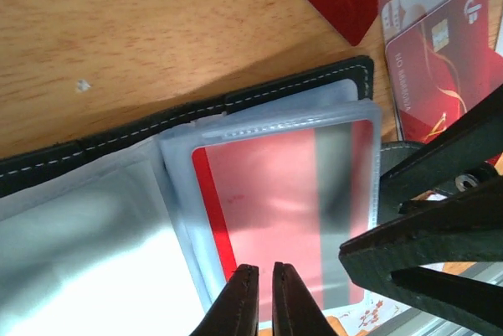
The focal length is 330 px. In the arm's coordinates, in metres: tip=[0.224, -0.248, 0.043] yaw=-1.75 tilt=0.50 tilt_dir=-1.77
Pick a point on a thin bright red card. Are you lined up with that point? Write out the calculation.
Thin bright red card: pixel (287, 196)
Spot straight below the gripper: (237, 241)
Error right in the picture ~ 0.016 m
Error up in the picture ~ 0.016 m
Picture right, in the arm's axes = (cos(yaw), sin(yaw)) = (cos(-1.75), sin(-1.75)) = (-0.178, -0.984)
Picture up, in the arm's axes = (-sin(yaw), cos(yaw)) = (0.984, -0.178)
Move = error right * picture right + error up * picture up = 0.016 * (-0.178, -0.984) + 0.016 * (0.984, -0.178) = (0.013, -0.019) m
New position = tip + move = (0.224, -0.248) + (0.013, -0.019) = (0.237, -0.267) m
Length of the move = sqrt(0.013**2 + (-0.019)**2) = 0.023 m
Lined up (within 0.02 m)? 0.023 >= 0.02, so no
